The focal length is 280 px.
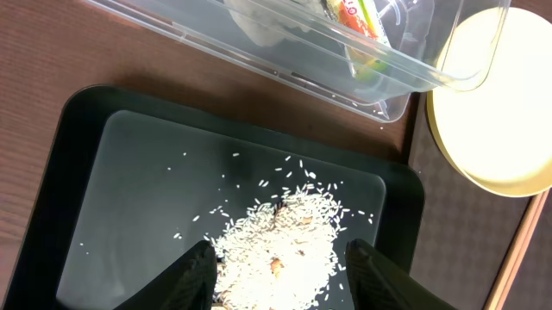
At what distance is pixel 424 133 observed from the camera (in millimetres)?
271

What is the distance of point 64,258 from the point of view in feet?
0.68

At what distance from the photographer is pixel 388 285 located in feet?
0.20

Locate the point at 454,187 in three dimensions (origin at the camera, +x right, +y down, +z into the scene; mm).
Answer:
(177, 32, 279)

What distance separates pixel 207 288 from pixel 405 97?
0.25m

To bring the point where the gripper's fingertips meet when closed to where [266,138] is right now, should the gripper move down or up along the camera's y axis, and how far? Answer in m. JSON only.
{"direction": "up", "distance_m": 0.048}

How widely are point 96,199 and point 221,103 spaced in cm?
12.2

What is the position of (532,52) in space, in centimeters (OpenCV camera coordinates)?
(26.9, -10.9, 29.4)

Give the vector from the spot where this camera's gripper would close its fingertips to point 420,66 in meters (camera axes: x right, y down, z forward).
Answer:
(0.083, -0.085, 0.066)

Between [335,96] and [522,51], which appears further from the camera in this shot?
[522,51]

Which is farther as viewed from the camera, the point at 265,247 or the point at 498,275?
the point at 498,275

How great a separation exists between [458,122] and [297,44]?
19.1 cm

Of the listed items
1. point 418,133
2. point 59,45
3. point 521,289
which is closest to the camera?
point 59,45

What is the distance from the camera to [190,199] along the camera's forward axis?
0.23 meters

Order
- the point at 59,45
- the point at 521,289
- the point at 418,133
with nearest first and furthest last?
the point at 59,45 → the point at 418,133 → the point at 521,289

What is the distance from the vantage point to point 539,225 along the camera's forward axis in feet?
0.98

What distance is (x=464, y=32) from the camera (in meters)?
0.19

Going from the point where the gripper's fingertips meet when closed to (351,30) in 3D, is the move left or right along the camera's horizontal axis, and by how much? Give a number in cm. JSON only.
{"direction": "right", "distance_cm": 4.1}

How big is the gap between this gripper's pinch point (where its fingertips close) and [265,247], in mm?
147

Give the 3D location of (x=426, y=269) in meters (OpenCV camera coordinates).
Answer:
(0.144, 0.111, 0.270)

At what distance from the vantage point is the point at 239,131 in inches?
8.99

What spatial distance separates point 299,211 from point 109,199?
15.3cm

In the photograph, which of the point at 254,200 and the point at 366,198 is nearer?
the point at 254,200

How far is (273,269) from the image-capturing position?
0.24 metres

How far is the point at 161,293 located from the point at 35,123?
221mm

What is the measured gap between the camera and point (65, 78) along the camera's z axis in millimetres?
214

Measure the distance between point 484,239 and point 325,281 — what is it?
17.5cm
